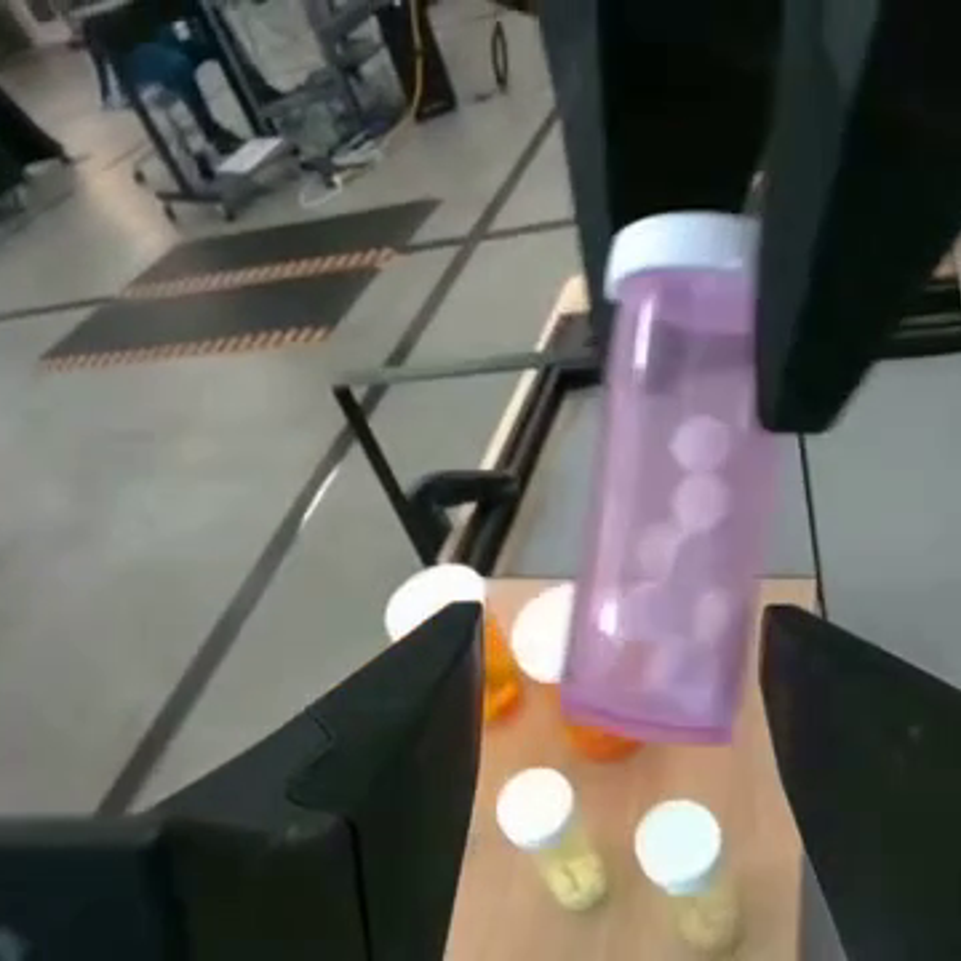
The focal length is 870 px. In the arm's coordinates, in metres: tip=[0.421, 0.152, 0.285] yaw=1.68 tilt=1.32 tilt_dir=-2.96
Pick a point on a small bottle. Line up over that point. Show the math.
Small bottle: at (535, 799)
Spot straight below the gripper: (626, 640)
Error right in the picture ≈ -0.063 m
Error up in the picture ≈ 0.098 m (as if seen from straight overhead; perspective puts the point's pixel below the landing spot)
Picture right, in the arm's axes = (cos(yaw), sin(yaw)) = (cos(1.68), sin(1.68)) = (-0.109, 0.994)
Picture up, in the arm's axes = (-sin(yaw), cos(yaw)) = (-0.994, -0.109)
Move = error right · picture right + error up · picture up = -0.063 · (-0.109, 0.994) + 0.098 · (-0.994, -0.109) = (-0.091, -0.073) m
Goal = tip + move = (0.421, 0.152) + (-0.091, -0.073) = (0.330, 0.079) m
Length of the move = √((-0.091)² + (-0.073)²) = 0.117 m
Lined up before the move (within 0.02 m)? 0.117 ≥ 0.02, so no
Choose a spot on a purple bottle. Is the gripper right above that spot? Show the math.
Purple bottle: at (666, 591)
Spot straight below the gripper: (626, 640)
Error right in the picture ≈ 0.007 m
Error up in the picture ≈ -0.003 m
Picture right, in the arm's axes = (cos(yaw), sin(yaw)) = (cos(1.68), sin(1.68)) = (-0.109, 0.994)
Picture up, in the arm's axes = (-sin(yaw), cos(yaw)) = (-0.994, -0.109)
Move = error right · picture right + error up · picture up = 0.007 · (-0.109, 0.994) + (-0.003) · (-0.994, -0.109) = (0.002, 0.007) m
Goal = tip + move = (0.421, 0.152) + (0.002, 0.007) = (0.423, 0.159) m
Length of the move = √(0.002² + 0.007²) = 0.007 m
Lined up (within 0.02 m)? 0.007 < 0.02, so yes
